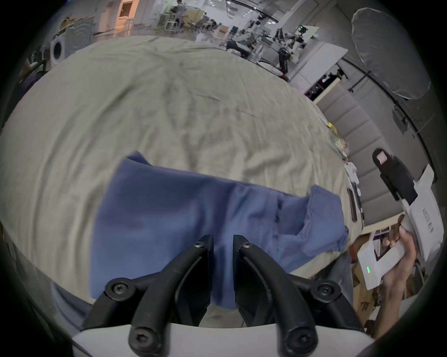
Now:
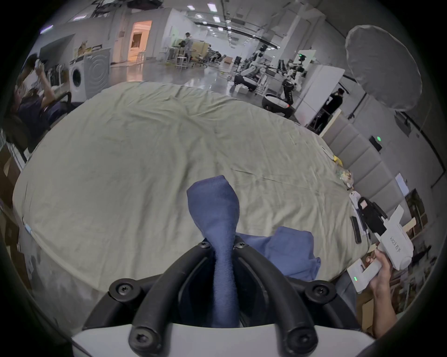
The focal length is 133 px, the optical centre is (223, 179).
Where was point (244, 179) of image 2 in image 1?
[206, 104]
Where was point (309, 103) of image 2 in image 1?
[304, 76]
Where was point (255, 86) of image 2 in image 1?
[249, 53]
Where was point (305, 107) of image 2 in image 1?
[300, 79]
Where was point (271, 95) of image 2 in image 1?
[265, 61]
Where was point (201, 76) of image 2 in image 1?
[191, 40]
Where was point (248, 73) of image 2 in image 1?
[242, 39]
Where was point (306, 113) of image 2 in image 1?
[301, 84]
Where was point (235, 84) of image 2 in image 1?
[227, 48]
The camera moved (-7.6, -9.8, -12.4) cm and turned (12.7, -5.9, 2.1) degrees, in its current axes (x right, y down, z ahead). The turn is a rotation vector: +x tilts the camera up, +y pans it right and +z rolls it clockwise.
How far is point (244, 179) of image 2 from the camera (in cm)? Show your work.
In image 1: (206, 104)
Lens distortion: too large to triangulate
Depth ≈ 40.2 cm
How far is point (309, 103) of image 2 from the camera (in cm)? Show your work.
In image 1: (304, 76)
Lens distortion: too large to triangulate
Depth ≈ 239.5 cm
